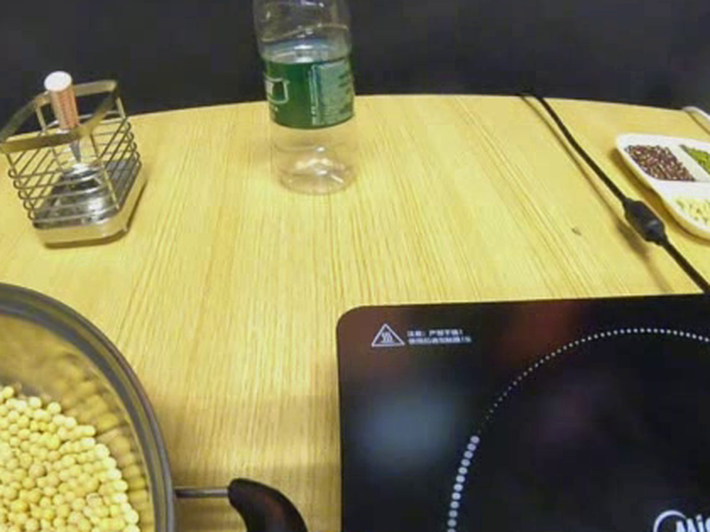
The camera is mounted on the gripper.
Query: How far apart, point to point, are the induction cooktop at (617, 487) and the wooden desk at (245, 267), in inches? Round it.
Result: About 10 inches, straight-line.
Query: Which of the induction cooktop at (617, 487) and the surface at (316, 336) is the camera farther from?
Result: The surface at (316, 336) is the more distant one.
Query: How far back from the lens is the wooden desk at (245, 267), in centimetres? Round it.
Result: About 34 centimetres from the camera.
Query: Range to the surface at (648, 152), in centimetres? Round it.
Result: I'd say 44 centimetres.
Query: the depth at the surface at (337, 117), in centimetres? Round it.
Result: 37 centimetres from the camera.
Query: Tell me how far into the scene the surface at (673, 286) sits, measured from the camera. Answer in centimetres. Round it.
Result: That's 32 centimetres.
